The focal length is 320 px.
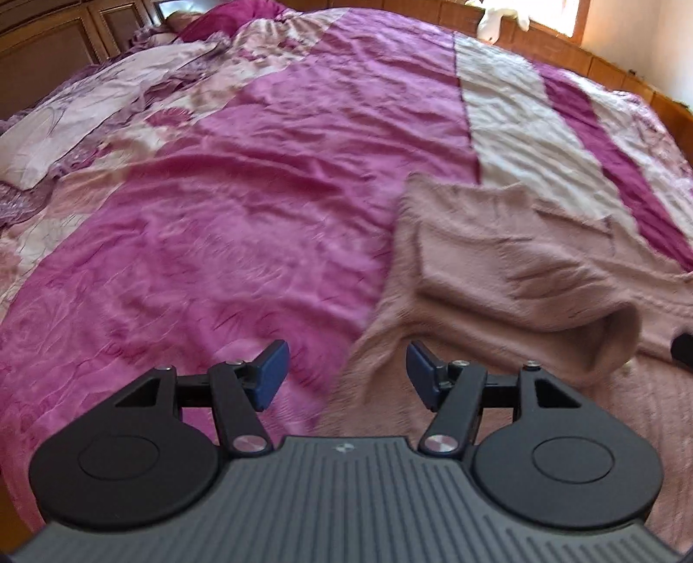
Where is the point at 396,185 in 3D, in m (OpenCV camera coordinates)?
(0.054, -0.095, 0.340)

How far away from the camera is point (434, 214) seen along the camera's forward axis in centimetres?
28.7

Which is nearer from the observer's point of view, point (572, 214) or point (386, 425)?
point (386, 425)

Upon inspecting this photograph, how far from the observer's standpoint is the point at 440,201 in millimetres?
307

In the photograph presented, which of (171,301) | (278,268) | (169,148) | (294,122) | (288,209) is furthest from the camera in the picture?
(294,122)

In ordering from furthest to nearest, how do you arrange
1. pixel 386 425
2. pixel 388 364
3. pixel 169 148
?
pixel 169 148 > pixel 388 364 > pixel 386 425

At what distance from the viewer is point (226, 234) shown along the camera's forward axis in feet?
0.887

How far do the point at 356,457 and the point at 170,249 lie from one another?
257 mm

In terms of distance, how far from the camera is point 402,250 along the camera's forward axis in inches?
9.71

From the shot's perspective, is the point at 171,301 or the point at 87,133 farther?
the point at 87,133

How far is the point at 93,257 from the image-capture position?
23.7 cm

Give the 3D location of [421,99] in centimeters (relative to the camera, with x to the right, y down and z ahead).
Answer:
(14.3, -33.3, 54.9)

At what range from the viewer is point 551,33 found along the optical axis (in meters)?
1.404

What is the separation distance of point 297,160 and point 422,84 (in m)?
0.465

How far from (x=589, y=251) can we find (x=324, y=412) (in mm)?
328

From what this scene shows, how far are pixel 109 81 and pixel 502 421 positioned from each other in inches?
32.46

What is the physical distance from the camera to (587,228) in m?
0.316

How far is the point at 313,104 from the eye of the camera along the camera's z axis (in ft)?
1.630

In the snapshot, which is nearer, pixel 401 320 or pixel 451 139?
pixel 401 320

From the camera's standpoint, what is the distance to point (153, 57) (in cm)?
55.7

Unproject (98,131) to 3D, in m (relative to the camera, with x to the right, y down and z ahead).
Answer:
(-0.429, -0.245, 0.397)

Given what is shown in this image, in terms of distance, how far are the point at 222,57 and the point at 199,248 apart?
764 mm

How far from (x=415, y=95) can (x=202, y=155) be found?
432 mm
